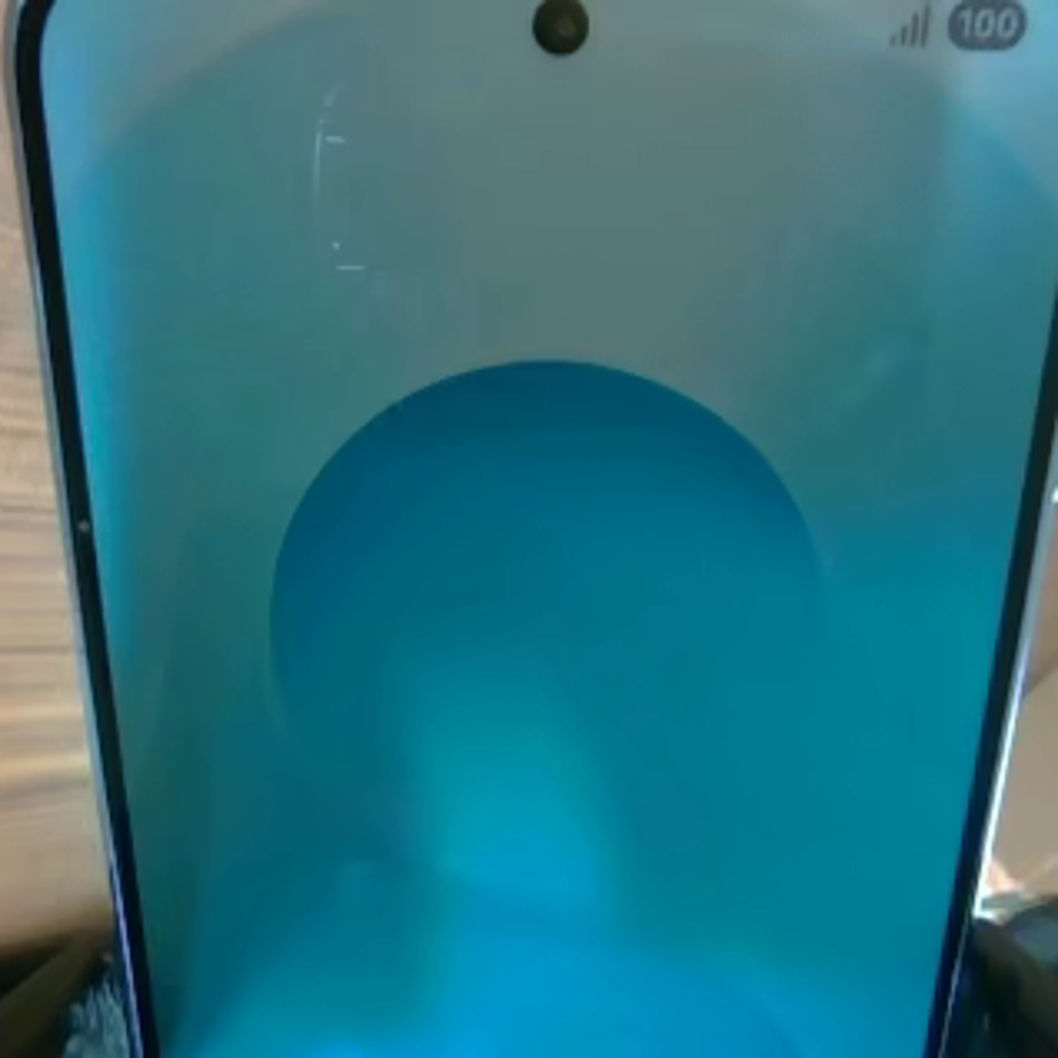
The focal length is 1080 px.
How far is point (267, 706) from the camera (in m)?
0.079
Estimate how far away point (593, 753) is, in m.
0.081
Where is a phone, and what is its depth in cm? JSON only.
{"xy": [560, 294], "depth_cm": 7.1}
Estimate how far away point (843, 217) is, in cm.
6.9
